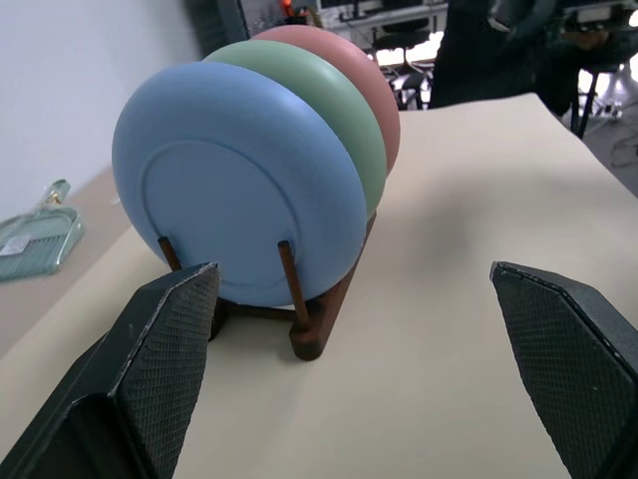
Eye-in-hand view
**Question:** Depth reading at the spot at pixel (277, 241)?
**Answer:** 247 mm

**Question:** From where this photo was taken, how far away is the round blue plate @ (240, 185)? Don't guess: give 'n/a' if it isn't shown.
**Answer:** 230 mm

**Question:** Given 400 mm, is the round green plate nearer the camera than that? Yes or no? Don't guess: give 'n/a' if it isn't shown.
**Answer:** Yes

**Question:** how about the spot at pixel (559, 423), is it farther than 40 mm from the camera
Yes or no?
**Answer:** Yes

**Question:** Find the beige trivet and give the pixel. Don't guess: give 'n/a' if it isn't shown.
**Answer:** n/a

